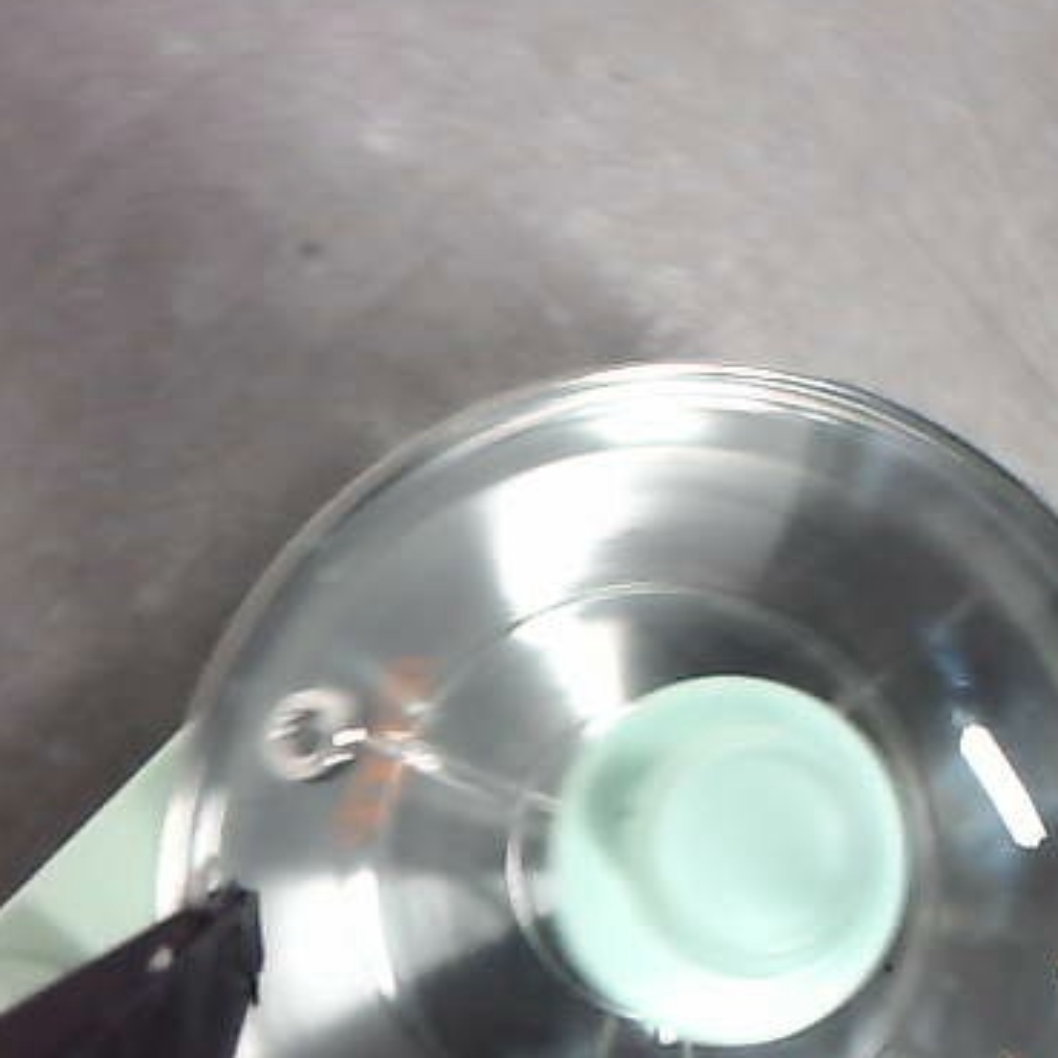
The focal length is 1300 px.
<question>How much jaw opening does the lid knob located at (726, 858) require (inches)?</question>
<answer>Approx. 1.9 inches.</answer>
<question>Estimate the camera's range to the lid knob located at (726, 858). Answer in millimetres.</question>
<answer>Approx. 154 millimetres.</answer>
